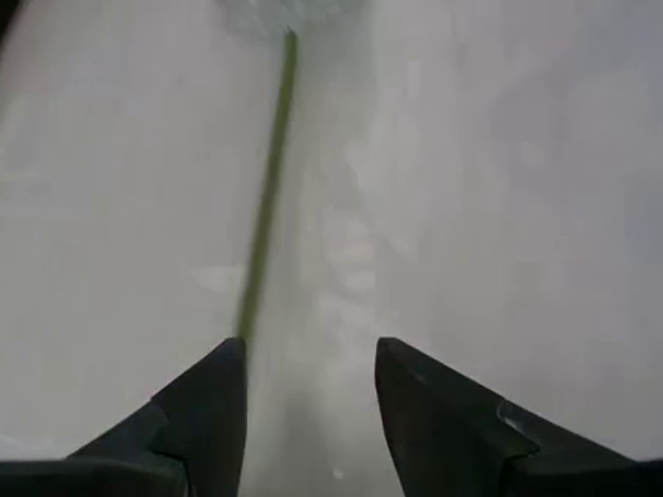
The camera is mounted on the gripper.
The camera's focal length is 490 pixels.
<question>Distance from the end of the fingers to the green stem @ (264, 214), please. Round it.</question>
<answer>3 in</answer>
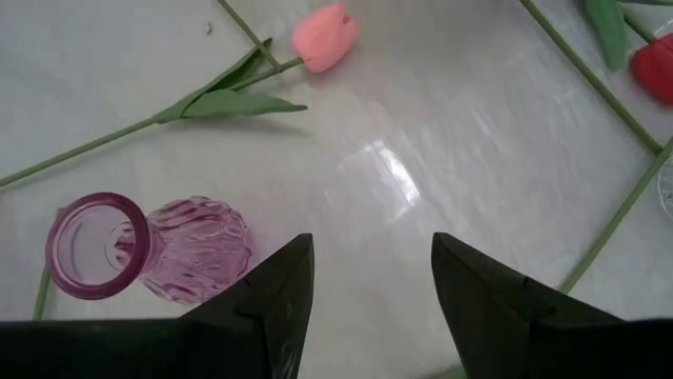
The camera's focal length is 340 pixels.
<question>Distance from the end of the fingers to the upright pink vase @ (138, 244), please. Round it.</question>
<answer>3 in</answer>
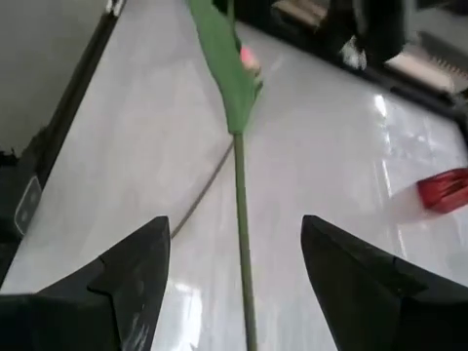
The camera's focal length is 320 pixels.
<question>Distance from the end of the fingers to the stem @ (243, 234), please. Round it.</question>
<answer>10 in</answer>
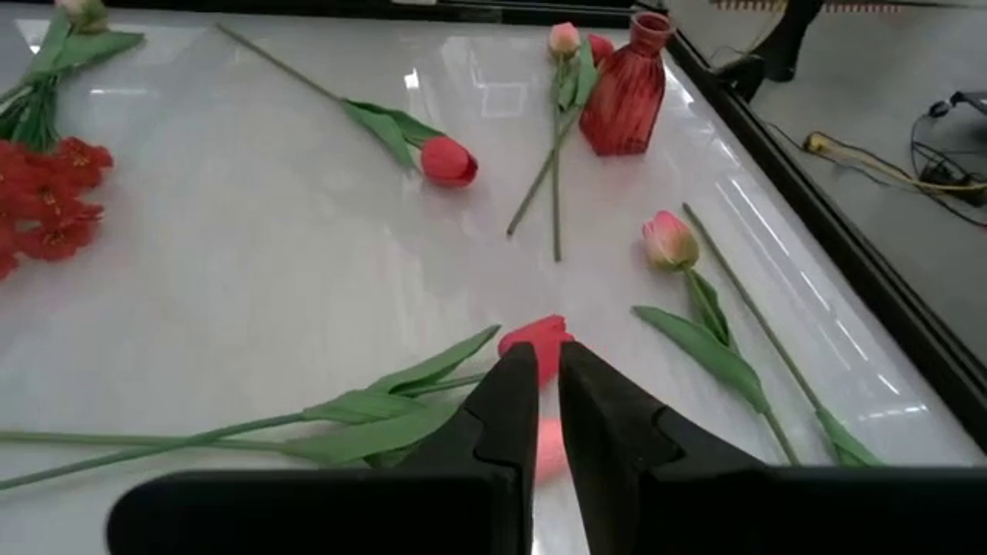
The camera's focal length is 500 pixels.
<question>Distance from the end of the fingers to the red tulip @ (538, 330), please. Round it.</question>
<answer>7 in</answer>
